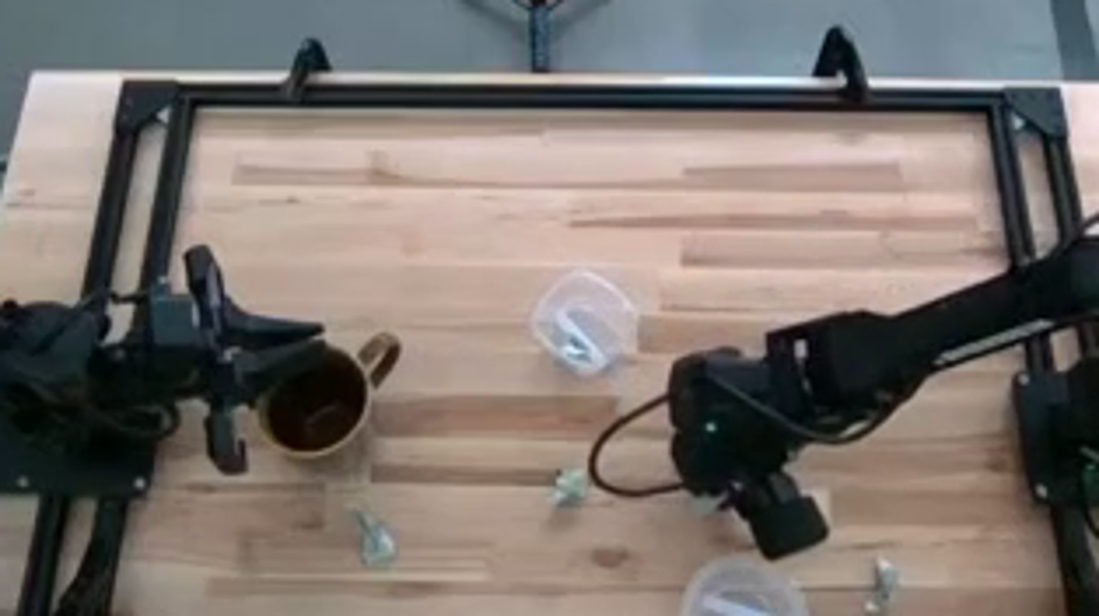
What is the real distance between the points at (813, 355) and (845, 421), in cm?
5.3
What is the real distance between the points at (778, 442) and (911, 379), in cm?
13.8
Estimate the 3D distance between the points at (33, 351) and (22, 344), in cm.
1.1
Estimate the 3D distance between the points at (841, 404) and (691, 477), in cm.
15.4
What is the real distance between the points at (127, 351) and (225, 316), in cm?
7.7
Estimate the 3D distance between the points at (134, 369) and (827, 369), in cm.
51.9
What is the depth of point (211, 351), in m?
0.869
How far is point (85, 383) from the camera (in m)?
0.808
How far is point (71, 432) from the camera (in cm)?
91.0
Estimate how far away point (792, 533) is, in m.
0.918
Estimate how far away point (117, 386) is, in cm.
84.9
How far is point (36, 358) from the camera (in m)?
0.770
